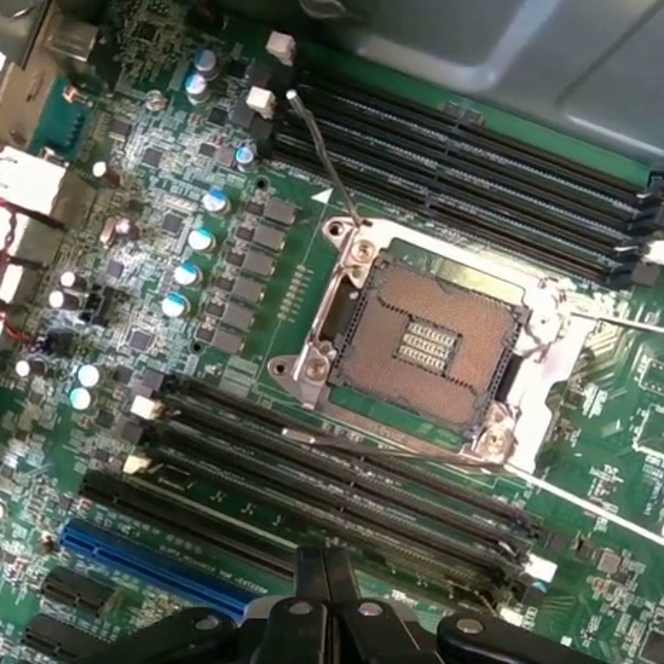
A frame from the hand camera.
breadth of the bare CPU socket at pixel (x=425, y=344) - 2.3 inches
